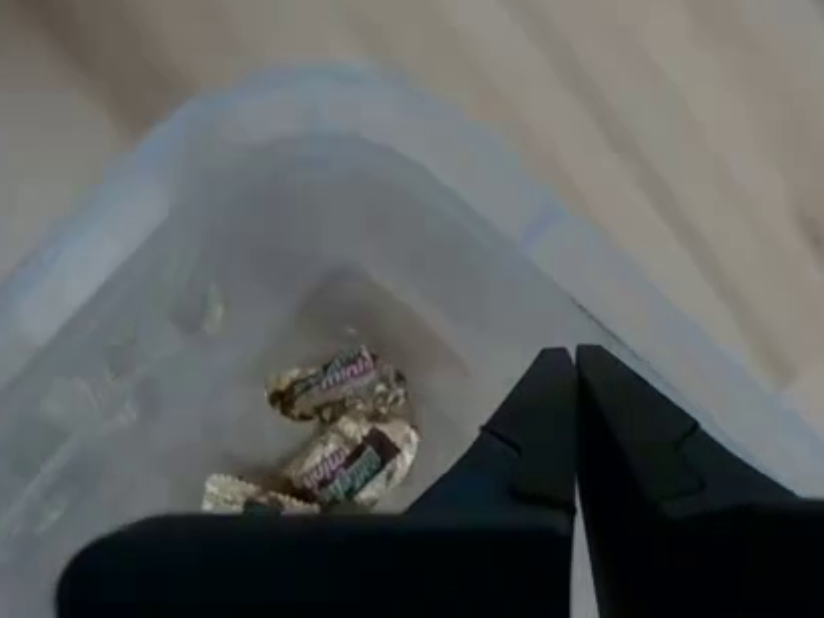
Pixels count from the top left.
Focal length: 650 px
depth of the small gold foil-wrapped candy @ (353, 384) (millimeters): 237
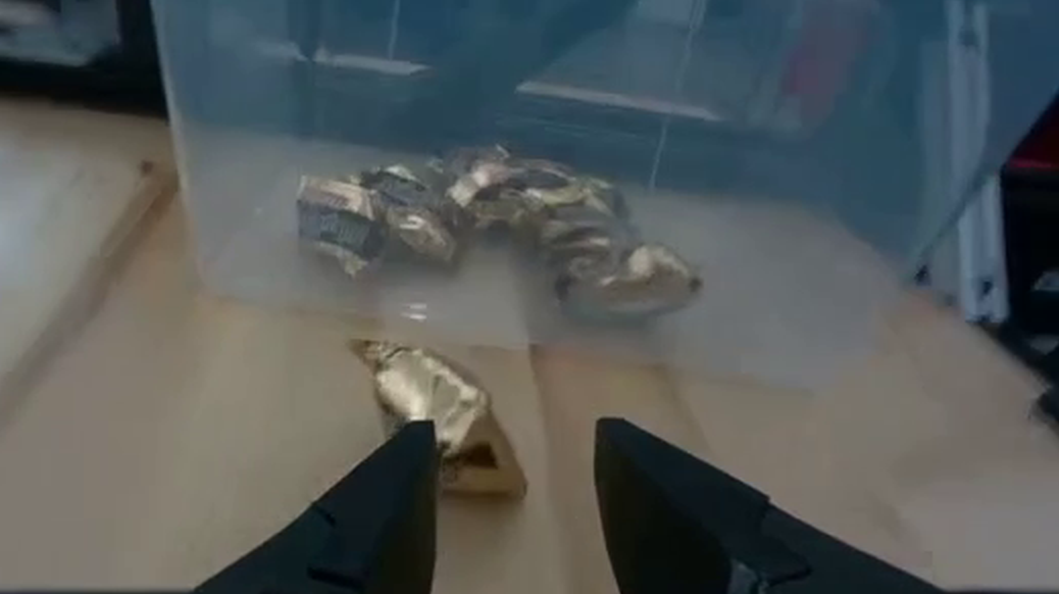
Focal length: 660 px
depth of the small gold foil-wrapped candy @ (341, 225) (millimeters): 198
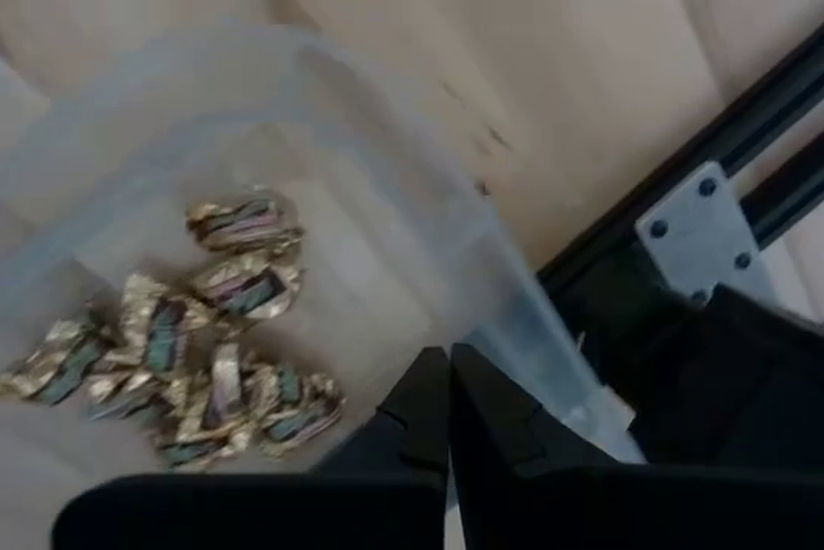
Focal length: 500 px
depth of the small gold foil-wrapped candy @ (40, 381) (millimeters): 202
